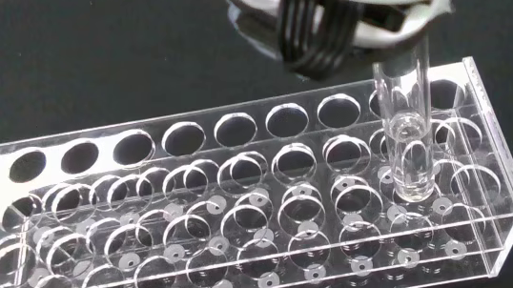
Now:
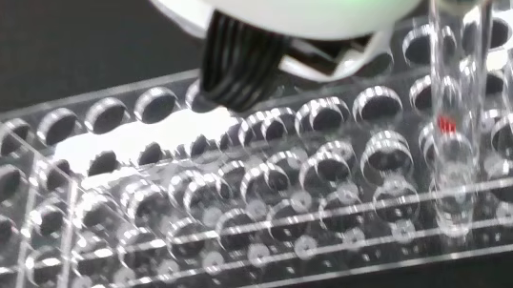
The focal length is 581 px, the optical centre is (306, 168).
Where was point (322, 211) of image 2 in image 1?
[290, 247]
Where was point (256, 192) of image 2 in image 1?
[223, 230]
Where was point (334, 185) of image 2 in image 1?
[298, 222]
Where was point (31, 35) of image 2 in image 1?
out of view
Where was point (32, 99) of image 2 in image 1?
out of view
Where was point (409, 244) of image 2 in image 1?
[366, 279]
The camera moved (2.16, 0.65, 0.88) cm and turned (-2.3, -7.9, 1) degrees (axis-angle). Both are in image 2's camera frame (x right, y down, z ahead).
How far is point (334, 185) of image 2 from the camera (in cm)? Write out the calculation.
Same point in image 1: (298, 222)
Lens distortion: small
With the camera's turn undone = (298, 222) rotated by (2.3, 7.9, -1) degrees = (379, 198)
Shift in x = 379 − 334 = 45 px
Pixels from centre = 379 − 306 = 73 px
Depth = (focal length × move right − pixels from centre × move ahead) ÷ shift = (581 × 2.16 − 73 × 0.88) ÷ 45 = (1254.96 − 64.24) ÷ 45 = 1190.72 ÷ 45 = 26.5 cm
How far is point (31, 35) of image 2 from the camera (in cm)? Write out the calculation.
Same point in image 1: out of view, so can't triangulate
Depth by eye ≈ 40.7 cm
